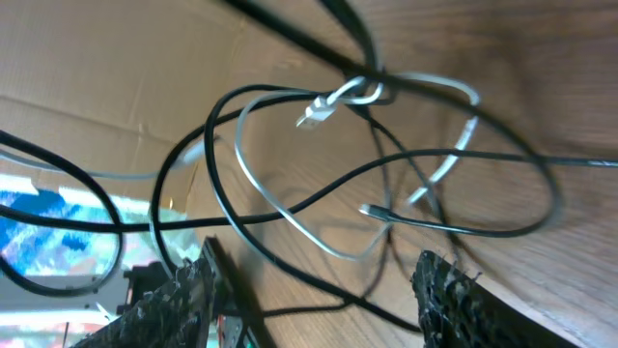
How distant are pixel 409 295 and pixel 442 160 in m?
0.11

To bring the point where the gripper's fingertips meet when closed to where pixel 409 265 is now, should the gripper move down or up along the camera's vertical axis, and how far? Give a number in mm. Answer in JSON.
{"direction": "down", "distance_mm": 43}

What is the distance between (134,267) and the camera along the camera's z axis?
0.45 m

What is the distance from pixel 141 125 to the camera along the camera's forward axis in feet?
2.92

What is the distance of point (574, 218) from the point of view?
17.9cm

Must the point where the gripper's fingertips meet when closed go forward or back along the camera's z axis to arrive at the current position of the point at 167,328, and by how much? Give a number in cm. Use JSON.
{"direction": "back", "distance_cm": 3.2}

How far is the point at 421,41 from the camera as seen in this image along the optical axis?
314 mm

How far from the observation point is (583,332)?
165 mm

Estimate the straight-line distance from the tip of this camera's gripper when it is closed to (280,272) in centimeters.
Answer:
35.3

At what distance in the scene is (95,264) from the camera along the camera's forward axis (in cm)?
91.3

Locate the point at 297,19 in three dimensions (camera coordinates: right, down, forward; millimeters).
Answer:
(-16, -294, 600)

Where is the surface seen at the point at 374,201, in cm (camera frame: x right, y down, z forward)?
(6.8, 2.9, 31.5)

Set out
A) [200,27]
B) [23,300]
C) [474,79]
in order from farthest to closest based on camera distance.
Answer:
[200,27]
[23,300]
[474,79]

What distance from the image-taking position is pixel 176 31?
0.87 metres

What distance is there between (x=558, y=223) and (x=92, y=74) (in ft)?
3.22

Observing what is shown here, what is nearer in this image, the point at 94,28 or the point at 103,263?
the point at 94,28

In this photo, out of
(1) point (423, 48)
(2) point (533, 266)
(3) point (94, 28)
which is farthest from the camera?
(3) point (94, 28)

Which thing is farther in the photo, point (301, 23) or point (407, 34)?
point (301, 23)

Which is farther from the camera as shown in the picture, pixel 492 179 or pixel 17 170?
pixel 17 170

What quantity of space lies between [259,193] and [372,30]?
31.6 centimetres

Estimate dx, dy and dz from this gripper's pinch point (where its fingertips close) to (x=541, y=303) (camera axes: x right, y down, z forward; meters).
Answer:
(0.138, 0.042, 0.088)

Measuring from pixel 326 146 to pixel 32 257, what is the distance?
0.93 metres

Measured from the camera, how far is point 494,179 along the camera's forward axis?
0.728 ft

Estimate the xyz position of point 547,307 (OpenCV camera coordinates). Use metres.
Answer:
(0.140, 0.078, 0.179)

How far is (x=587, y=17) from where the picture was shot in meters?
0.20

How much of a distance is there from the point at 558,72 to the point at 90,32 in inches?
37.80

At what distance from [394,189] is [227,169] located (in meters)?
0.52
